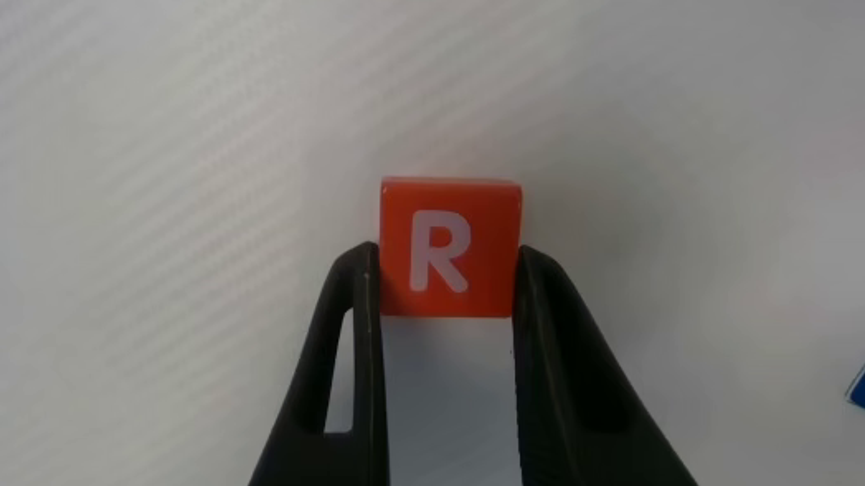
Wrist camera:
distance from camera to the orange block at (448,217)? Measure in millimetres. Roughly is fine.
113 mm.
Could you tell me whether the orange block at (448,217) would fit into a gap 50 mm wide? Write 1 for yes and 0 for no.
1
